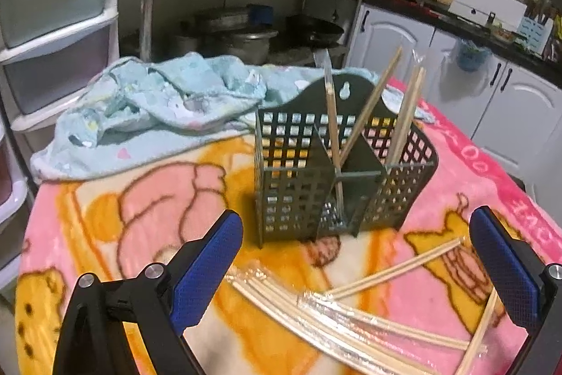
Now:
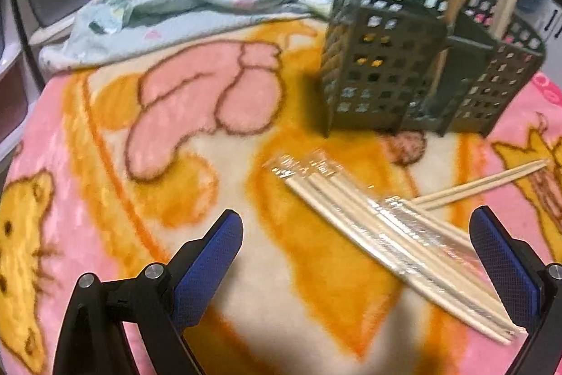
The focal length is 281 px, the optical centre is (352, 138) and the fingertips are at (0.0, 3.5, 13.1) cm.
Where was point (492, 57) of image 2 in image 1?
[383, 179]
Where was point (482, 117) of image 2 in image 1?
[391, 216]
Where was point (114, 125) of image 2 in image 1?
[105, 238]
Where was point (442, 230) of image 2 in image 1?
[350, 314]
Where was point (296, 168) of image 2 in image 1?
[239, 274]
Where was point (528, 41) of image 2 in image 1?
[425, 150]
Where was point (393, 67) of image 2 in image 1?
[300, 200]
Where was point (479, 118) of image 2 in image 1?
[388, 217]
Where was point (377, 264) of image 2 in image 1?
[300, 339]
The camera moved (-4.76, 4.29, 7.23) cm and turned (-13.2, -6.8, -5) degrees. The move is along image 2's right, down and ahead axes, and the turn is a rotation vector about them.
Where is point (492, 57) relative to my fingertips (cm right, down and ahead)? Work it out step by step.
Match in image 1: (383, 179)
Lens distortion: too large to triangulate
Depth by eye: about 18.5 cm
Right of the camera: about 10.6 cm
Down from the camera: about -6.0 cm
From the fingertips = (right, down, depth) - fingertips = (10.6, -6.0, 18.5) - (0.0, 3.5, 13.1) = (10.6, -9.5, 5.4) cm
Would the fingertips close on that exact spot? no
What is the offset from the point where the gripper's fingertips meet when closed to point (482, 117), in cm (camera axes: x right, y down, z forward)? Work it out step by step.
Match in image 1: (391, 216)
Lens distortion: too large to triangulate
Depth by eye: about 24.9 cm
Right of the camera: about 12.6 cm
Down from the camera: about -2.0 cm
From the fingertips = (right, down, depth) - fingertips = (12.6, -2.0, 24.9) - (0.0, 3.5, 13.1) = (12.6, -5.5, 11.8) cm
Would the fingertips close on that exact spot? no
